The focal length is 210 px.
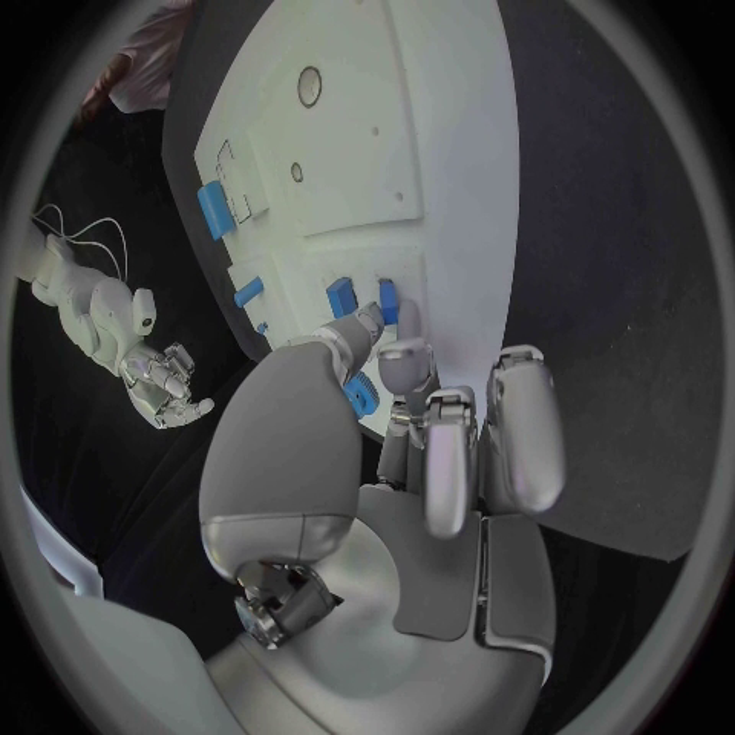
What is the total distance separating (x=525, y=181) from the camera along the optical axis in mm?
65

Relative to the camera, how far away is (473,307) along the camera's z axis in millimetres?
116

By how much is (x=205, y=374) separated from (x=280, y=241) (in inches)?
47.21

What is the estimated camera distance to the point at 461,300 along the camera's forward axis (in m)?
0.119

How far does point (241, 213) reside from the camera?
0.168m

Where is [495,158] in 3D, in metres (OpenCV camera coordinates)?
(0.056, -0.075, 0.066)

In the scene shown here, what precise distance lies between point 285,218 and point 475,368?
0.192 m

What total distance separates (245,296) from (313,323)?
0.295ft

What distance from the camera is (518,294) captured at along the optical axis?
9.6 cm

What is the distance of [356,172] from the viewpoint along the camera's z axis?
102 mm

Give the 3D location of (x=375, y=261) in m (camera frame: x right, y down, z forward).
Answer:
(0.003, -0.056, 0.133)

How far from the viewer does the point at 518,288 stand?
94mm

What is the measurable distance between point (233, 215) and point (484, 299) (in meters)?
0.281

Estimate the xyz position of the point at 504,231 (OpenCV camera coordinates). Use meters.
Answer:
(0.066, -0.053, 0.083)

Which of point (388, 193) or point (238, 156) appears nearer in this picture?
point (388, 193)

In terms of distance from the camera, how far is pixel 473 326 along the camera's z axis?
0.123 meters

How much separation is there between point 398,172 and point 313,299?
136 millimetres

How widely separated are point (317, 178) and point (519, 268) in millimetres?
132

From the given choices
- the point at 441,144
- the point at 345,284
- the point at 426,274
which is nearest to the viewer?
the point at 441,144

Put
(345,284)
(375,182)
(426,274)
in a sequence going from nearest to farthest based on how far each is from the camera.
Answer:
(375,182) < (426,274) < (345,284)

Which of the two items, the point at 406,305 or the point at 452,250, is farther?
the point at 406,305

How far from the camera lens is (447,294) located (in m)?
0.123

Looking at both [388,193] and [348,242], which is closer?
[388,193]
